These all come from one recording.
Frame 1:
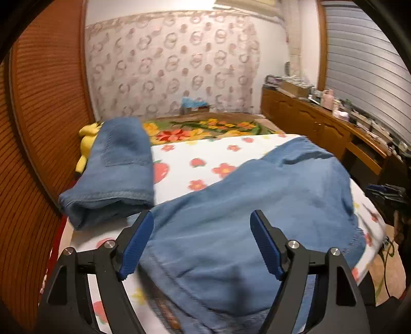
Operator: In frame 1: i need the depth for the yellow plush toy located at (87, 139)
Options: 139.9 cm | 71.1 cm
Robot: 71.1 cm
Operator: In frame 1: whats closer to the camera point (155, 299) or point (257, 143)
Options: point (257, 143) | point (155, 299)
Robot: point (155, 299)
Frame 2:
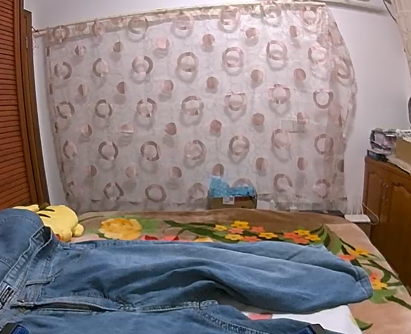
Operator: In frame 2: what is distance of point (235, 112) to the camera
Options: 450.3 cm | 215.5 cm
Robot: 215.5 cm
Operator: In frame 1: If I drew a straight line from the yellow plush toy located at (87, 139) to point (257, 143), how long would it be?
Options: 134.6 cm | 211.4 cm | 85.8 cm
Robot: 85.8 cm
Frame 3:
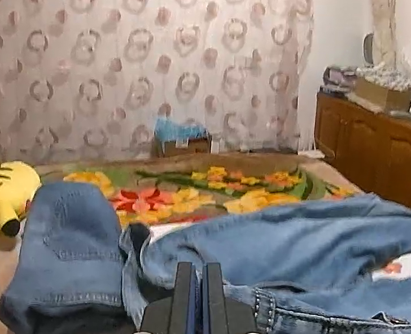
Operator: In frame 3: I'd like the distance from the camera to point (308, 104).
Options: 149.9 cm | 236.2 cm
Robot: 236.2 cm
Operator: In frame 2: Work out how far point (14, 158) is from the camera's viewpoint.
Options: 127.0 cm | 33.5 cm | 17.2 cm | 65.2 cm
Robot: 127.0 cm
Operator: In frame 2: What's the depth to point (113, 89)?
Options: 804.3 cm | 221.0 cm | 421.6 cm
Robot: 221.0 cm
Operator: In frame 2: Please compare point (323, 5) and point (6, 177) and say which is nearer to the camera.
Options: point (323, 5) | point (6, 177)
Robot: point (6, 177)
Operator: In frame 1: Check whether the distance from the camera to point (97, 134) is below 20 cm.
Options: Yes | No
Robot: No
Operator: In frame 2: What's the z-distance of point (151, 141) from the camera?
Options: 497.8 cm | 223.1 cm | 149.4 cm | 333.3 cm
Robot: 223.1 cm
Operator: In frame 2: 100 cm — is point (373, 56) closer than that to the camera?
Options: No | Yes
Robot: No
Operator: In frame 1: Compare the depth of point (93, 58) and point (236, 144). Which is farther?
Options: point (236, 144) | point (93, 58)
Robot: point (93, 58)
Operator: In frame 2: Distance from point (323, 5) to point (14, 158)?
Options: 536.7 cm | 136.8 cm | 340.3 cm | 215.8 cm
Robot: 215.8 cm
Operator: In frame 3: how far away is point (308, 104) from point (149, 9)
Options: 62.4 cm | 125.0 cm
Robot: 125.0 cm
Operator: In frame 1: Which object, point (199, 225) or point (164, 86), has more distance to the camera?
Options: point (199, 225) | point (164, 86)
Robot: point (164, 86)
